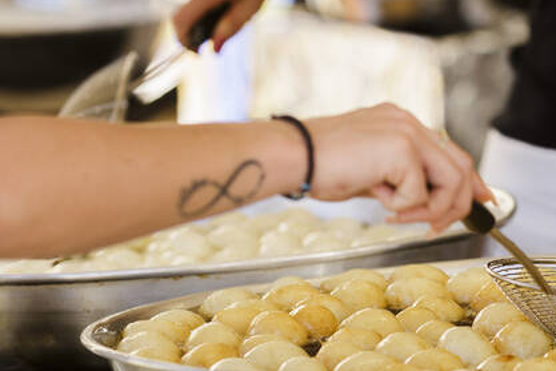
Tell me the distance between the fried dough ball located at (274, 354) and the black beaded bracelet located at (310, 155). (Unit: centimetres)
roughly 17.1 centimetres
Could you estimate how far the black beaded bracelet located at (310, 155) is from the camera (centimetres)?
roughly 122.2 centimetres
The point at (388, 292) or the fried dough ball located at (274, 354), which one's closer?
the fried dough ball located at (274, 354)
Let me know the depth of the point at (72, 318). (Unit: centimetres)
roughly 149.9 centimetres
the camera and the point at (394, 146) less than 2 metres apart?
yep
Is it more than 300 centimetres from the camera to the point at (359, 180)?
nope
